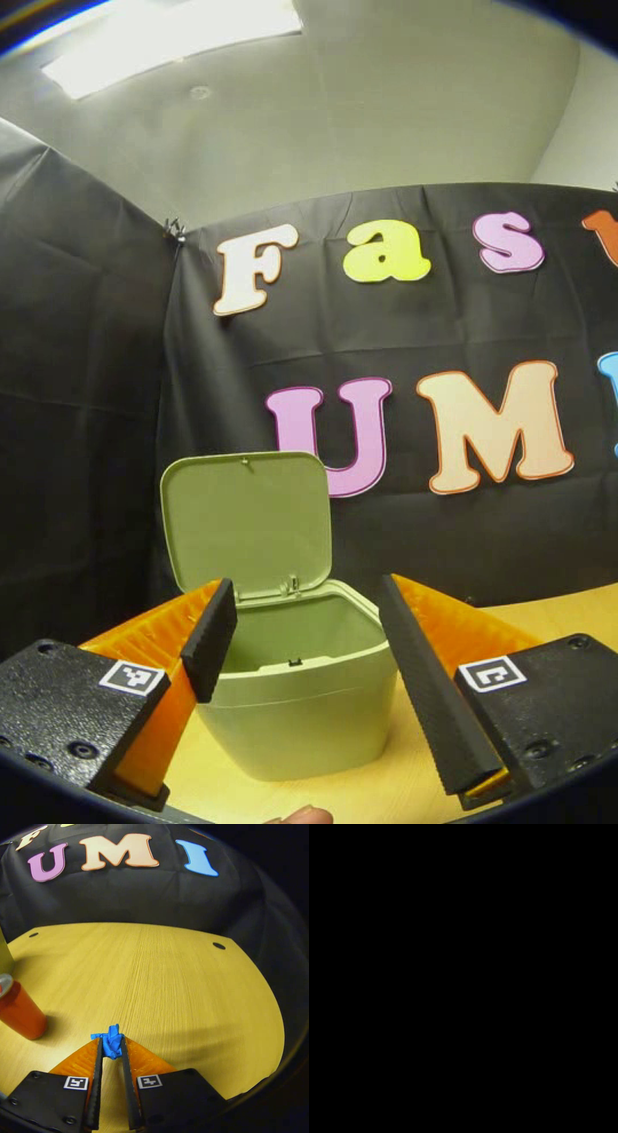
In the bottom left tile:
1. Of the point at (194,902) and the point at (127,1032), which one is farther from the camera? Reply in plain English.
The point at (194,902) is more distant.
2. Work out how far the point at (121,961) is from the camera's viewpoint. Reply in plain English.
The point at (121,961) sits about 33.7 centimetres away.
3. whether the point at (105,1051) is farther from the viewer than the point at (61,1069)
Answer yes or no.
yes
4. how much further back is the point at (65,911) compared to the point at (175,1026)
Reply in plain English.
My estimate is 33.9 centimetres.
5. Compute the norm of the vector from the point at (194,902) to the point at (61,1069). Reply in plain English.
approx 72.7 centimetres
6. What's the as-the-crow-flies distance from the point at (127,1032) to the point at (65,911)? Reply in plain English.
Roughly 73.0 centimetres.
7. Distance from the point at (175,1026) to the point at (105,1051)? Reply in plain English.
I get 12.8 centimetres.
